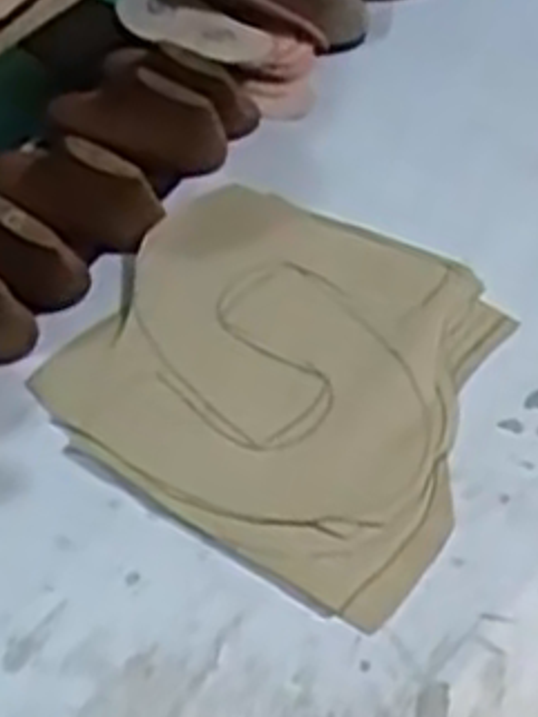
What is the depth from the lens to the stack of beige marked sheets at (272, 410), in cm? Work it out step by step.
Edge pixels: (55, 353), (418, 583)
Actual span parallel to the image plane ≈ 23.5 cm
Span in pixels = √((418 - 55)² + (583 - 353)²) = 430 px
Focal length ≈ 1410 px
Depth = focal length × actual span / span in pixels = 1410 × 23.5 / 430 = 77.1 cm
